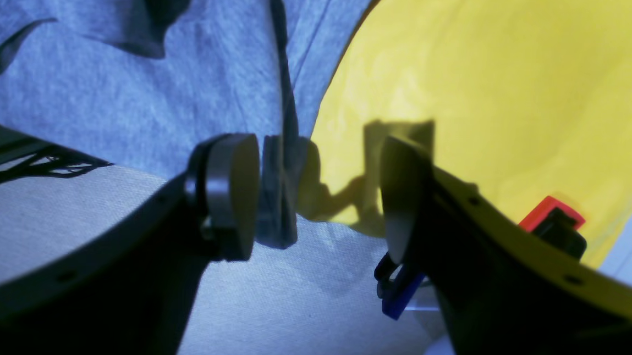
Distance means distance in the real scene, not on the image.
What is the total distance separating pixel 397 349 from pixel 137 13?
1.029 ft

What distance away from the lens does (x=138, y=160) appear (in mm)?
188

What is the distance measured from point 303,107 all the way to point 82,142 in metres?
0.137

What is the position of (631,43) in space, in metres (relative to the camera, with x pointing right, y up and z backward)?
(0.186, 0.079, -0.172)

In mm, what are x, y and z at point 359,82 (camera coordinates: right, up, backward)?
(26, 56, -178)

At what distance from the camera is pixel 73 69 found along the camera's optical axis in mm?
169

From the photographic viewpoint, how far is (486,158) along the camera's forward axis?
199mm

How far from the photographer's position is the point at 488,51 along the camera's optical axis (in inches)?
6.78

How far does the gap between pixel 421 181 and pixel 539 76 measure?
0.152m

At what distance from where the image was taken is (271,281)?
237 millimetres

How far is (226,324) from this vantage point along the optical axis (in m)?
0.254

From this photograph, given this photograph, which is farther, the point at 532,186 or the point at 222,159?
the point at 532,186

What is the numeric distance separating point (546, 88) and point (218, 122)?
201 mm

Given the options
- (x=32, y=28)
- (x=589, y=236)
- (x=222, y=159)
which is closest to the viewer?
(x=222, y=159)

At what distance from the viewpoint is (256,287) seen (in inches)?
9.42

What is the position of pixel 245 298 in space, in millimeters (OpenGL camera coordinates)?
(-56, -97, -243)

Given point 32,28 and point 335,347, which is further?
point 335,347

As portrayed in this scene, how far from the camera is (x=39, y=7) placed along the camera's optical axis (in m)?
0.155

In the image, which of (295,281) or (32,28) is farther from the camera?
(295,281)

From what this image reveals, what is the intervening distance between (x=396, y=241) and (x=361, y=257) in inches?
5.20

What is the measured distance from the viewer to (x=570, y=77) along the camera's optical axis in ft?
0.588

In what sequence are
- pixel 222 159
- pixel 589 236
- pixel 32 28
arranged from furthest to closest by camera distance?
pixel 589 236 > pixel 32 28 > pixel 222 159

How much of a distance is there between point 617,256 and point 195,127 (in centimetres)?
33.1
